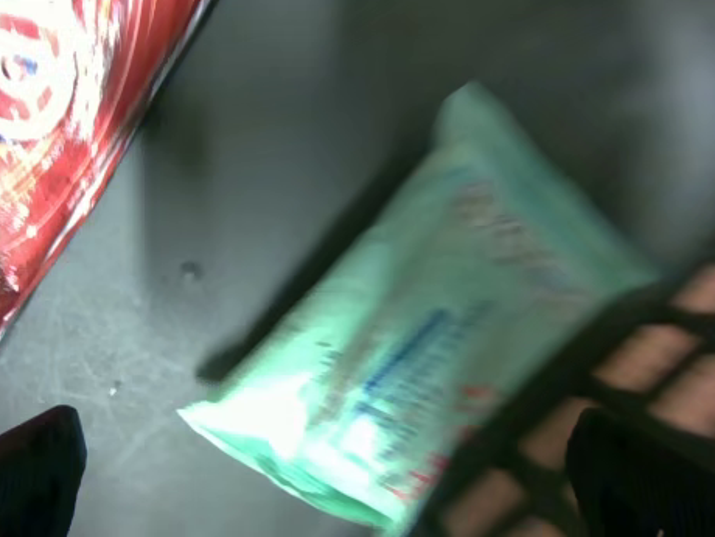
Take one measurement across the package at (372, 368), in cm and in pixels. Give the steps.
True span ≈ 12.6 cm
Edges: (267, 475), (560, 178)
Apparent span = √((560 − 267)² + (475 − 178)²) = 417 px
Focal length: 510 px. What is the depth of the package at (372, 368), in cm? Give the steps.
Depth = focal length × true span ÷ apparent span = 510 × 12.6 ÷ 417 = 15.4 cm
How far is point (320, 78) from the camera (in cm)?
15.3
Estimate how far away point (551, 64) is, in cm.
16.2
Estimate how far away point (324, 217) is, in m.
0.161
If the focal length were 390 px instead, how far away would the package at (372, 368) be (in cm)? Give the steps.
Depth = focal length × true span ÷ apparent span = 390 × 12.6 ÷ 417 = 11.8 cm
